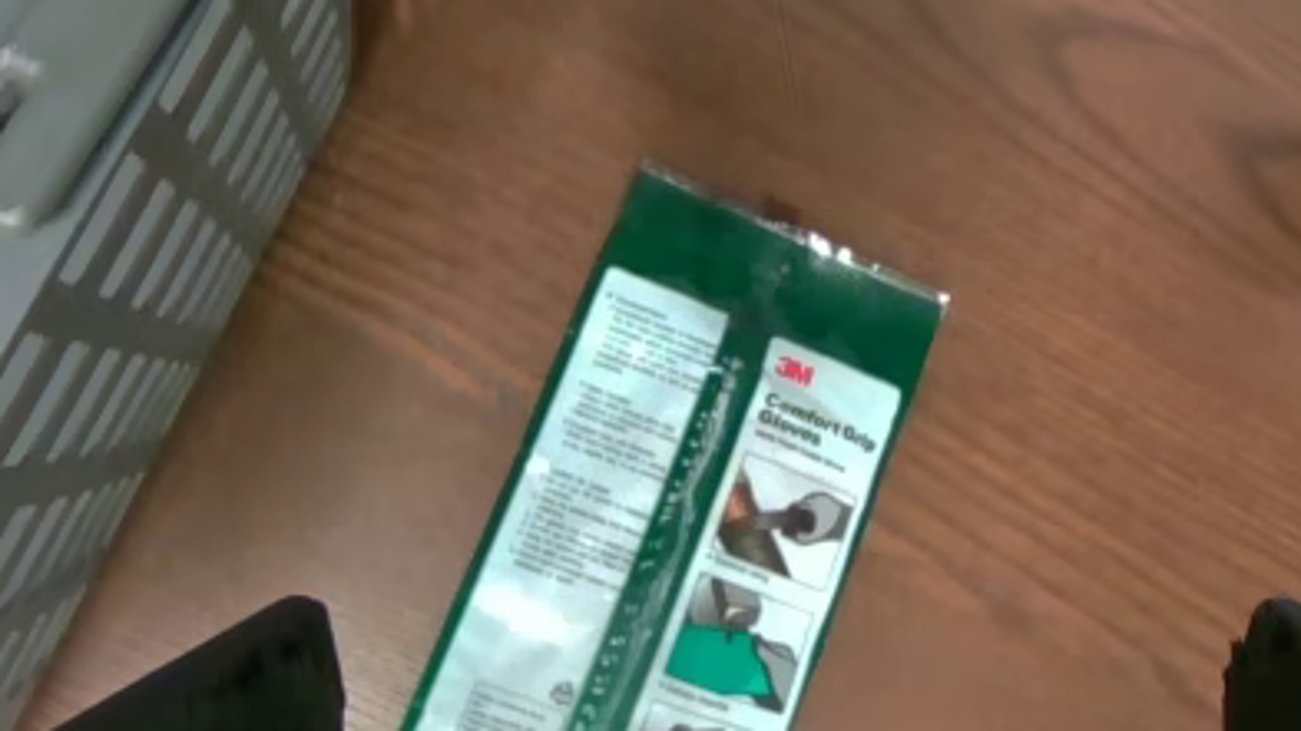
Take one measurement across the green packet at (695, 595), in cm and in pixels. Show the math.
True size ≈ 13.5 cm
Endpoints: (495, 513), (822, 648)
Apparent size = √((822 − 495)² + (648 − 513)²) = 354 px
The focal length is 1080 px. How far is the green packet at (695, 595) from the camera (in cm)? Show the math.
Distance from the camera = focal length × true size / apparent size = 1080 × 13.5 / 354 = 41.2 cm
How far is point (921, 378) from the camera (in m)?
0.455
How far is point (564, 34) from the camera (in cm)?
44.0
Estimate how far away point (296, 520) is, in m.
0.386
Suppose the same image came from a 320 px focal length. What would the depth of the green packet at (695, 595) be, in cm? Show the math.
Distance from the camera = focal length × true size / apparent size = 320 × 13.5 / 354 = 12.2 cm
